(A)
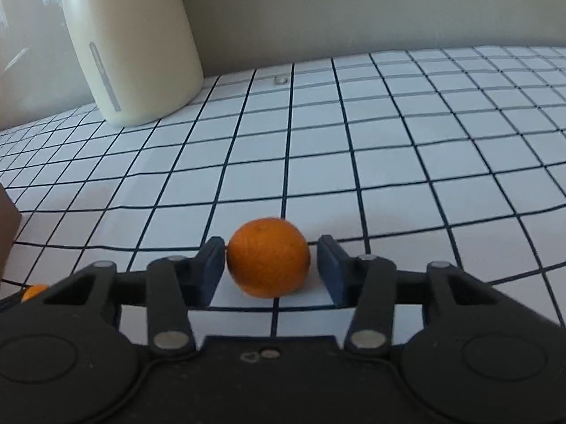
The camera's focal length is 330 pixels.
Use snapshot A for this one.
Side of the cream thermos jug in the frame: left.
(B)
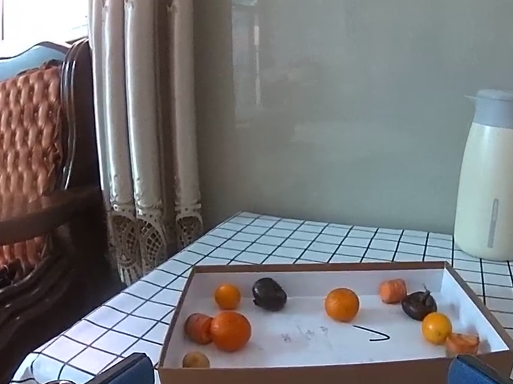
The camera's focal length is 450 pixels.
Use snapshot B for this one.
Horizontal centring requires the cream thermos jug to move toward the left.
